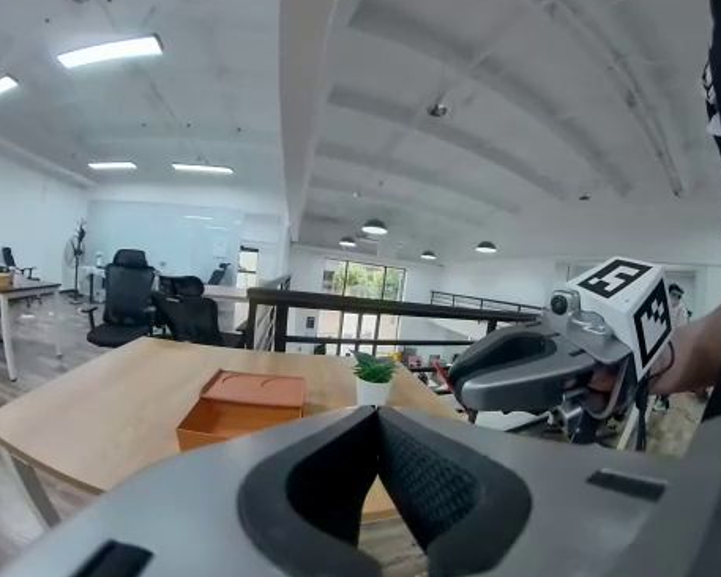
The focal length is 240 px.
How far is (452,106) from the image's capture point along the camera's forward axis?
2870 millimetres

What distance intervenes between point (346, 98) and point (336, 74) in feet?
1.532

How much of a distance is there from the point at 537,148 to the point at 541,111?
1.198 metres

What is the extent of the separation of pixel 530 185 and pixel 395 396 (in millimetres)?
5923

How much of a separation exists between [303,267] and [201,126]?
451.1cm

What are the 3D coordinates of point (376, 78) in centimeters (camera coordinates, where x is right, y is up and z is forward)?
(16.6, 285.8, 261.4)

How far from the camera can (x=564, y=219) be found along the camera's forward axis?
15.709 ft

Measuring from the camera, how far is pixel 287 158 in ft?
6.964

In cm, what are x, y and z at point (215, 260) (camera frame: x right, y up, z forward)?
(-333.4, 63.6, 505.5)

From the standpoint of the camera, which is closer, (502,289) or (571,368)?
(571,368)

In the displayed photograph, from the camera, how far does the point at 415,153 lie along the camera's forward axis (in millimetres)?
4264

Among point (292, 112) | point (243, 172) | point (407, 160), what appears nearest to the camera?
point (292, 112)

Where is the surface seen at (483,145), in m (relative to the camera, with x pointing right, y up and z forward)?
(2.224, 2.657, 3.681)

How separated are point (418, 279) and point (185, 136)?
7.125m

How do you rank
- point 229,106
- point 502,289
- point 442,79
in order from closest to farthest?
point 442,79 < point 229,106 < point 502,289

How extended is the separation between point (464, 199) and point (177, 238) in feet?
23.433

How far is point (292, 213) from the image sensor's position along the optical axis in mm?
4348

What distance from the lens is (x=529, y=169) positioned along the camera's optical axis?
12.929 feet

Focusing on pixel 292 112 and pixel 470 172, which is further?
pixel 470 172

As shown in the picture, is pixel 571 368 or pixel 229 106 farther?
pixel 229 106

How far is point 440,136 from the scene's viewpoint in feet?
11.650

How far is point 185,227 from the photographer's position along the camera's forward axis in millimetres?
4854

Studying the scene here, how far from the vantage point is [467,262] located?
7.025 m
